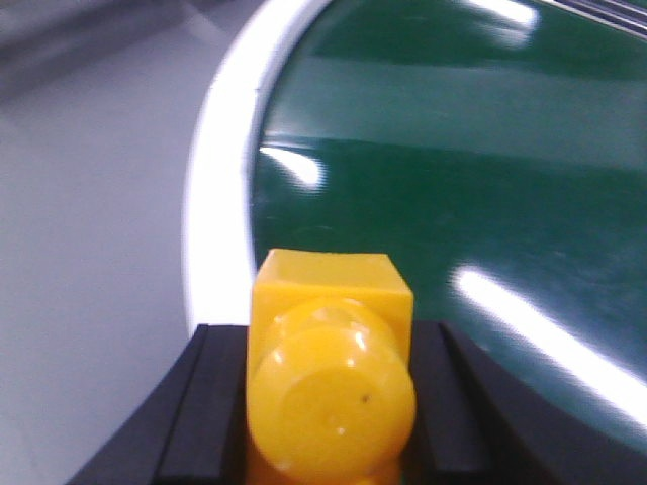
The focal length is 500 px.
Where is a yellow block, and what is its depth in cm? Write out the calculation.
Location: (331, 399)
Opposite edges: (248, 367), (406, 367)
Apparent size = 406 - 248 = 158 px
Physical size ≈ 2.7 cm
Depth = focal length * physical size / apparent size = 500 * 2.7 / 158 = 8.5 cm
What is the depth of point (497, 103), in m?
0.633
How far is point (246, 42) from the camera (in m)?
0.680
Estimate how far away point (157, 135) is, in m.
1.546
